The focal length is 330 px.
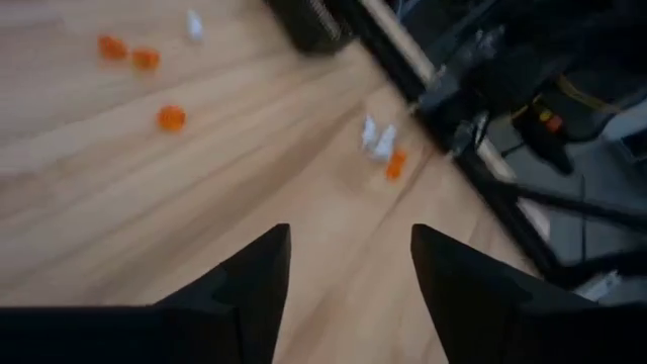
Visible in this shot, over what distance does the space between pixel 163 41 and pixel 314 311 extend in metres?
0.312

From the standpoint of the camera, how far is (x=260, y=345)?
0.250ft

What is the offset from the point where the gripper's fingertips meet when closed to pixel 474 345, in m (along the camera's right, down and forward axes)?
(0.023, 0.016, -0.038)

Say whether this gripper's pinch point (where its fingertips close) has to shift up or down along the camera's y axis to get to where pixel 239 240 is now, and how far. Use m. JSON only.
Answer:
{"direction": "down", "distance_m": 0.031}

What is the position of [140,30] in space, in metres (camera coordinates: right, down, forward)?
(-0.186, -0.154, 0.325)

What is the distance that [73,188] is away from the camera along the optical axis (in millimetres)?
237

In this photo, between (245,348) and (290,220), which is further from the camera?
(290,220)

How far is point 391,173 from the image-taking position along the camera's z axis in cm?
47.2

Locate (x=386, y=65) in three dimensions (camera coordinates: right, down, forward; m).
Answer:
(0.108, -0.212, 0.579)

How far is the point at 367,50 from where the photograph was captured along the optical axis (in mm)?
580

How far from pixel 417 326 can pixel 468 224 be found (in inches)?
8.86

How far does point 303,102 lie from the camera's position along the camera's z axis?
425 mm

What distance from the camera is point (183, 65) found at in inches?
13.34

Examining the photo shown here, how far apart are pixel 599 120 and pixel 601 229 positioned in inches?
86.89

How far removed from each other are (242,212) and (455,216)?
1.180ft

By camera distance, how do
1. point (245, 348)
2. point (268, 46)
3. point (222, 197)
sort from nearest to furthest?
point (245, 348)
point (222, 197)
point (268, 46)

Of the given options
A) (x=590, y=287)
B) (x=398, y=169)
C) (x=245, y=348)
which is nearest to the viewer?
(x=245, y=348)

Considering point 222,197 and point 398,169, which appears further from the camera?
point 398,169

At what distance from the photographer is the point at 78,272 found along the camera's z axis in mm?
219

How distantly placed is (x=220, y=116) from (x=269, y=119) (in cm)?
5.9

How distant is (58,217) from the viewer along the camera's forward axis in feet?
0.738

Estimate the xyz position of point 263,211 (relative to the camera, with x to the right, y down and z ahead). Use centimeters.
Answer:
(-6.2, 2.7, 32.3)

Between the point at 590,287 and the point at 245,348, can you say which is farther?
the point at 590,287

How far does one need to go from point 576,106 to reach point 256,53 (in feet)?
8.220

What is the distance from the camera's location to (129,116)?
0.929 ft

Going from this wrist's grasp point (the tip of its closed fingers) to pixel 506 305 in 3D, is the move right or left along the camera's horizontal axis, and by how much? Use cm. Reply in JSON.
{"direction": "right", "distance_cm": 2.4}

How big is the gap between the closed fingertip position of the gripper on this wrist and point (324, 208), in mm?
262
